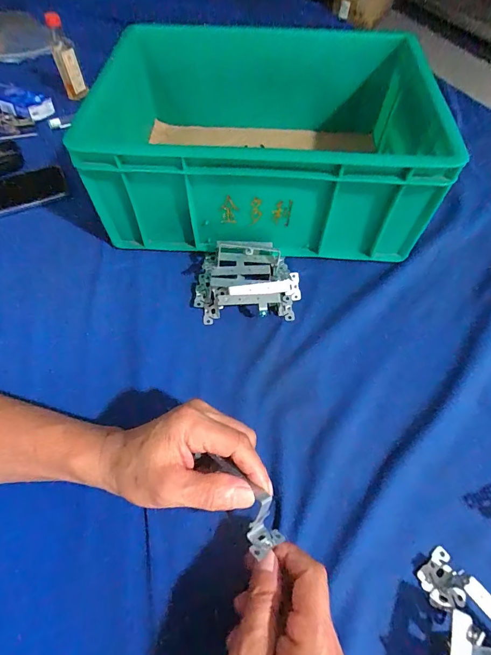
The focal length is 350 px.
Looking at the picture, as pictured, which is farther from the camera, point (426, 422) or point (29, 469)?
point (426, 422)

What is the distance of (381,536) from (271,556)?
104mm

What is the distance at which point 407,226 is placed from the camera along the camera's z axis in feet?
1.361

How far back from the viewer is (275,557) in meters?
0.252

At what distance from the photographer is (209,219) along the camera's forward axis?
0.419 meters

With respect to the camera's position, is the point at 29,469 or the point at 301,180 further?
the point at 301,180

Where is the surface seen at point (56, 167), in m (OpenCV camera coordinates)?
(-0.279, -0.236, 0.516)

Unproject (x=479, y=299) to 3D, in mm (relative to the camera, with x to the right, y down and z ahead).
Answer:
(281, -33, 420)

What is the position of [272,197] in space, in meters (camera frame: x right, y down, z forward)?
(0.030, -0.144, 0.389)

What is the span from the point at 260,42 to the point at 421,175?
0.916 feet

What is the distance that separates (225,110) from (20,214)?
344 mm

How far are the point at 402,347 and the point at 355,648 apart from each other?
26.9 cm

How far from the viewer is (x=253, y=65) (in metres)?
0.475

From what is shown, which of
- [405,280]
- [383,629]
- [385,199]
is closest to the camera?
[383,629]

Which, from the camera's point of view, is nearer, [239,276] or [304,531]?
[304,531]

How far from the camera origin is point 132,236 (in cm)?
44.7

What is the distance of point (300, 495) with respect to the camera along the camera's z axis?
30.9 cm

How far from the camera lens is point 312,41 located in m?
0.471

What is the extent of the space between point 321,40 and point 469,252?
1.146ft

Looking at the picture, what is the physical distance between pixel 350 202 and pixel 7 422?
394 mm

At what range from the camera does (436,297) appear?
425mm

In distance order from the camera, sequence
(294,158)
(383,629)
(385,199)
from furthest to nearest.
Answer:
(385,199)
(294,158)
(383,629)

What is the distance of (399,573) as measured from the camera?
11.11 inches
